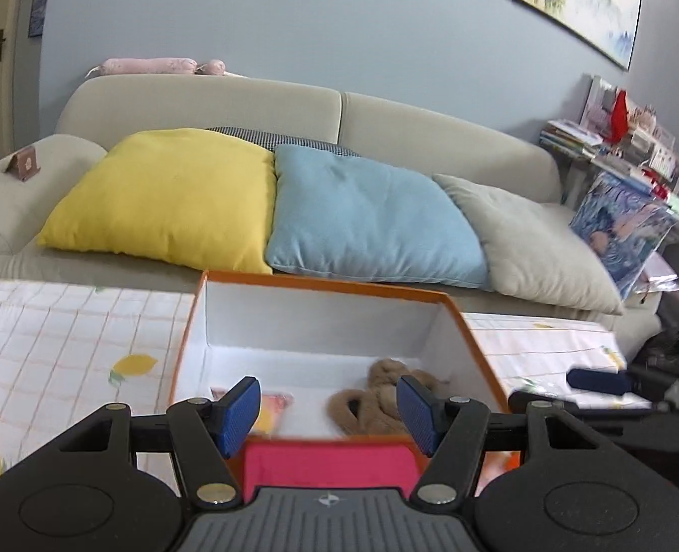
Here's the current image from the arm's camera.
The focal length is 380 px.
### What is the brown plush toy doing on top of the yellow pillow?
It's not on the pillow; it's in the box.

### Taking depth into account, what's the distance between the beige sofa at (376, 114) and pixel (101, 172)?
89.0 centimetres

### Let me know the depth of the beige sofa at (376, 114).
116.9 centimetres

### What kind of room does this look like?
A living room

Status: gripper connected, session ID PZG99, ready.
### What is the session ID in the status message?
The session ID is PZG99.

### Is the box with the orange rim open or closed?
The box is open at the top.

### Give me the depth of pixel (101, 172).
56.9 centimetres

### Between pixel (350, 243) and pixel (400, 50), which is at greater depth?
pixel (400, 50)

